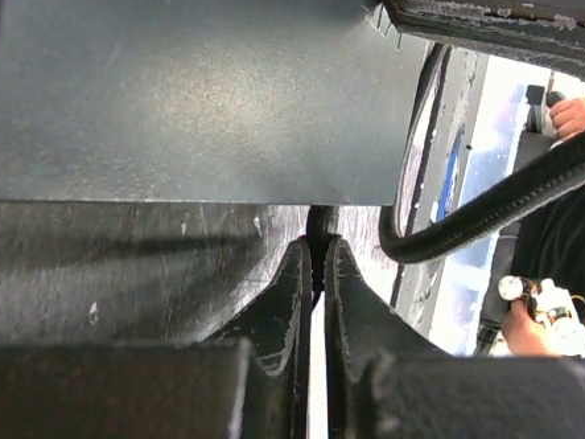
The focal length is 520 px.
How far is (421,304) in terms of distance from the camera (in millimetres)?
361

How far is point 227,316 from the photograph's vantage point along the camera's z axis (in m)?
0.141

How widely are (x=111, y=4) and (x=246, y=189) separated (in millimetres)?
41

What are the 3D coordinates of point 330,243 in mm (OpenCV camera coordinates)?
(11, 6, 141)

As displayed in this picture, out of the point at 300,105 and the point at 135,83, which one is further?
the point at 300,105

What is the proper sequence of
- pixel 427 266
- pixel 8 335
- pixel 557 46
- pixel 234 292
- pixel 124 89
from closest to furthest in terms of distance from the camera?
pixel 124 89 < pixel 8 335 < pixel 557 46 < pixel 234 292 < pixel 427 266

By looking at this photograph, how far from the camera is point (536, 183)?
0.077 meters

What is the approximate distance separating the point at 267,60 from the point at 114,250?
0.045 meters

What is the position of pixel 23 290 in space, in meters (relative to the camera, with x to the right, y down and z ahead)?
(-0.042, 0.011, 0.084)

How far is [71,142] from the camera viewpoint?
0.189ft

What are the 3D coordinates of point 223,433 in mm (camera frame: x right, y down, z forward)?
(-4, 13, 32)

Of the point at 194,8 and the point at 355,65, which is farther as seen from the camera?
the point at 355,65

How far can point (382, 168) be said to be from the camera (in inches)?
5.92

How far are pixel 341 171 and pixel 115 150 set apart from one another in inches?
2.79

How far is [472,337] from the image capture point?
740mm

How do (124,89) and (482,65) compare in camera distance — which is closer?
(124,89)

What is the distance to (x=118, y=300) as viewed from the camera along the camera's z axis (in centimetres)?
10.3

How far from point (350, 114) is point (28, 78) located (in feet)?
0.266

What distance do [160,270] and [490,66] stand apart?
0.387 m

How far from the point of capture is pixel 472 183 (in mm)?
447

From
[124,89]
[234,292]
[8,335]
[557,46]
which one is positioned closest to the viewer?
[124,89]

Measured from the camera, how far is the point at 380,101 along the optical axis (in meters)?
0.135

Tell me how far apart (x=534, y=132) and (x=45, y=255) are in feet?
3.222
